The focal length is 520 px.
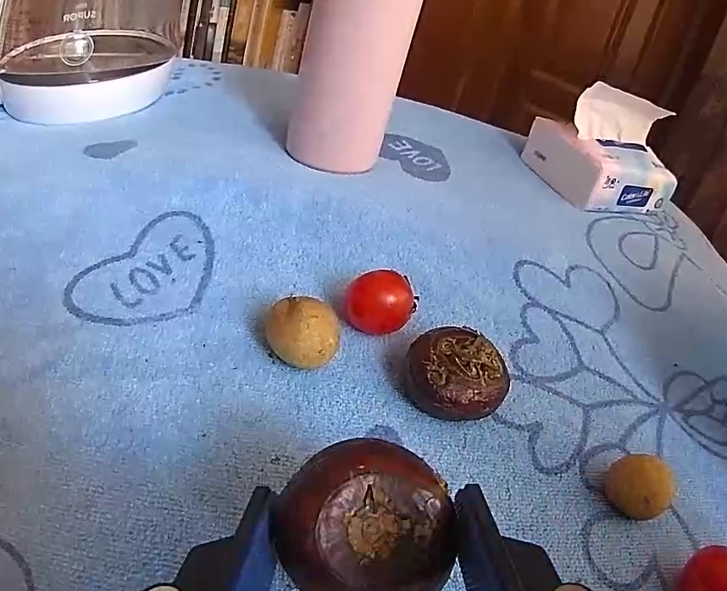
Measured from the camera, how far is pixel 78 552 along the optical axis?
11.2 cm

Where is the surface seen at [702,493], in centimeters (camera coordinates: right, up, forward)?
(15.2, -8.3, 18.4)

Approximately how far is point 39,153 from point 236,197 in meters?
0.132

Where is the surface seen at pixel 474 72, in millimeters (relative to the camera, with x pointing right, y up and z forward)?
(268, 558, 1190)

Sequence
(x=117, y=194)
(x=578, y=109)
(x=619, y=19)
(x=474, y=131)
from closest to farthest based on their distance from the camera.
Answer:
(x=117, y=194) < (x=578, y=109) < (x=474, y=131) < (x=619, y=19)

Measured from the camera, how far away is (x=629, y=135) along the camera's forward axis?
424 mm

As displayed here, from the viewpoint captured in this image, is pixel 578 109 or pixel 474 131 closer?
pixel 578 109

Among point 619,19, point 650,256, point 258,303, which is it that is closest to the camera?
point 258,303

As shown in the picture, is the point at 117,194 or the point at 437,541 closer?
the point at 437,541

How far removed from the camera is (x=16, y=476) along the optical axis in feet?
0.402

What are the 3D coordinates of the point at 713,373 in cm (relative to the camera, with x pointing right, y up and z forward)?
(21.4, -4.1, 26.4)

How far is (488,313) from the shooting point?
0.245 m

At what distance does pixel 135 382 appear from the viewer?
16.3 cm

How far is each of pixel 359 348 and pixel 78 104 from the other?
27.0cm

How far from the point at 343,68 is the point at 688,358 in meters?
0.267

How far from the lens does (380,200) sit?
1.007 feet

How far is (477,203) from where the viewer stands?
1.112 feet

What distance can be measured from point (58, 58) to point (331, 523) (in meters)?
0.348

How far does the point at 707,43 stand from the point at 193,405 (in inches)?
53.33

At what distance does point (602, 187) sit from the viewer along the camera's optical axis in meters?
0.387

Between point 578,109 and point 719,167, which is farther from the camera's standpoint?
point 719,167

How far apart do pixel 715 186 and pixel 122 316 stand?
1.015 m

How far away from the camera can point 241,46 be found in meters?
1.099
